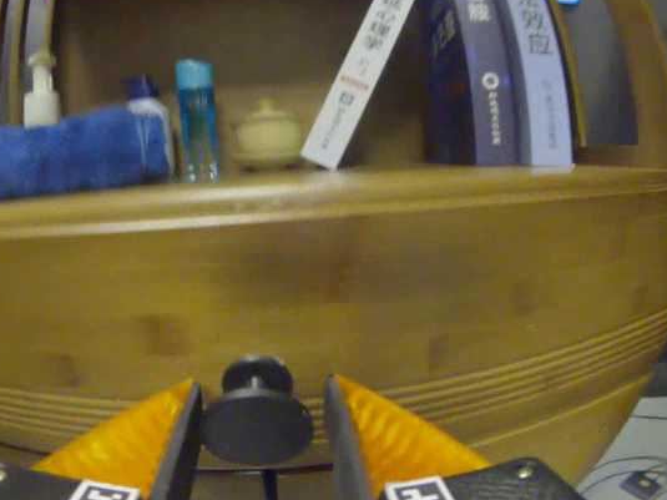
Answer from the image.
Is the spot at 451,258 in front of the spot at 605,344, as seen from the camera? Yes
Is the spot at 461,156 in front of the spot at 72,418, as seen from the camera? No
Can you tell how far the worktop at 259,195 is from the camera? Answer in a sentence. The range from the camera to the worktop at 259,195 is 0.150 m.
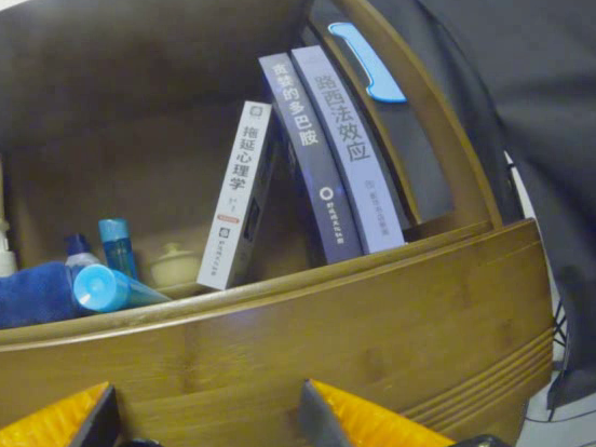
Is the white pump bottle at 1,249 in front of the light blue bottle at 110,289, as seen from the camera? No
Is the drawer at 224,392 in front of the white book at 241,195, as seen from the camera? Yes
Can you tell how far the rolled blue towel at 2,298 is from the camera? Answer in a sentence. The range from the camera to the rolled blue towel at 2,298 is 0.223 m.
